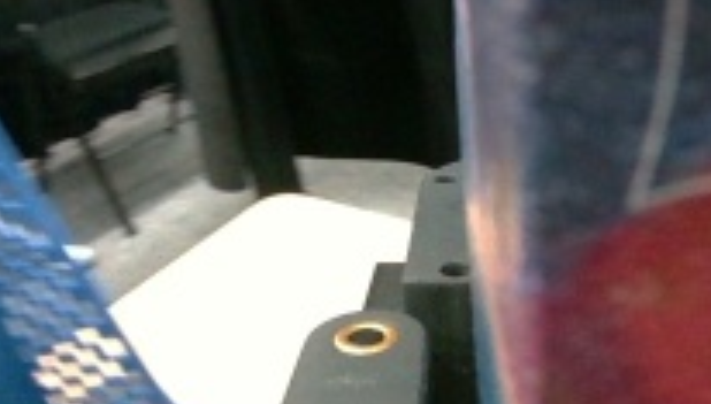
pixel (91, 215) z-depth (feet) = 7.0
dist pixel (91, 215) to pixel (94, 77) (feet) = 1.4
viewer distance to pixel (170, 208) (feet) = 6.8
depth to pixel (129, 170) (feet) = 7.6
pixel (270, 302) or pixel (374, 84) nearer camera = pixel (270, 302)
estimated depth of pixel (94, 77) (feet) = 6.1
pixel (664, 153) to pixel (270, 302) dist (feet) = 1.8
line length pixel (170, 208) to pixel (374, 84) (feet) = 2.7
